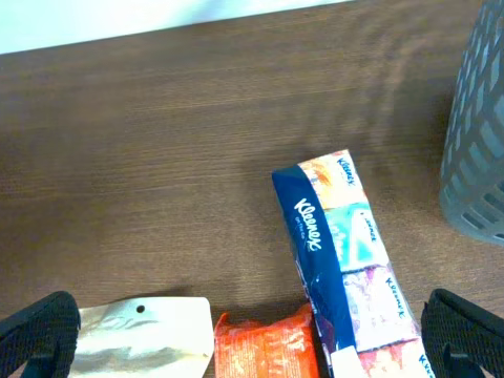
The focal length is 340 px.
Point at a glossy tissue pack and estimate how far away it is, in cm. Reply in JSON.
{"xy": [365, 321], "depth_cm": 24.3}
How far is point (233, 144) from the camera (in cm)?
39.0
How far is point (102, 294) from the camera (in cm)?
33.8
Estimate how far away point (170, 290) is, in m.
0.330
